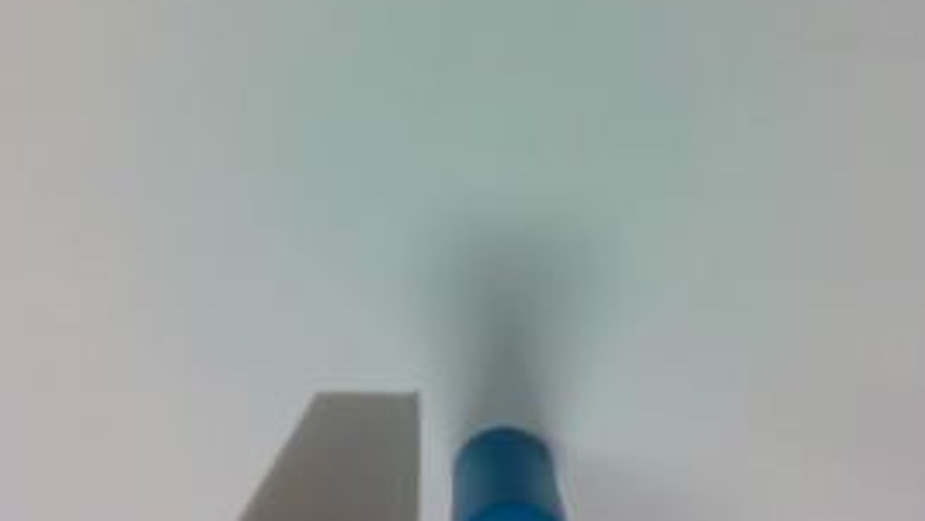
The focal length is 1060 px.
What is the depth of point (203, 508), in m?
0.299
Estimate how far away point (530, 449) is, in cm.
28.5
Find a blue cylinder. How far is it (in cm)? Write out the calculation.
Location: (509, 515)
Opposite edges: (457, 493), (558, 493)
Size in the image = 558 - 457 = 101 px
Physical size ≈ 2.4 cm
Distance = focal length × physical size / size in the image = 1060 × 2.4 / 101 = 25.2 cm
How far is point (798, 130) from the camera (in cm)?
29.9
